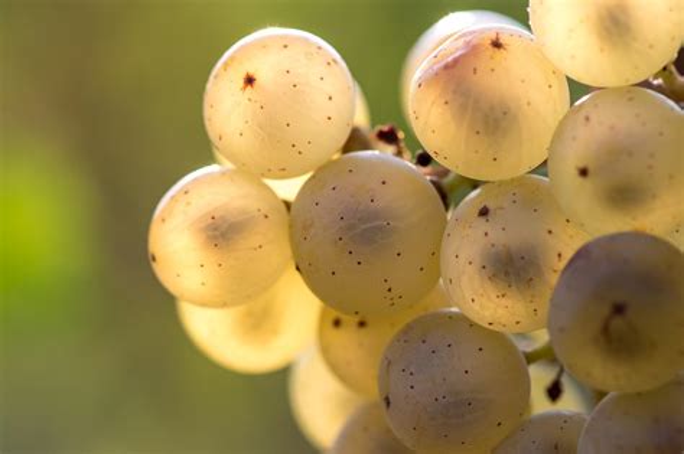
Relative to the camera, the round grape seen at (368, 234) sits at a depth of 6 inches.
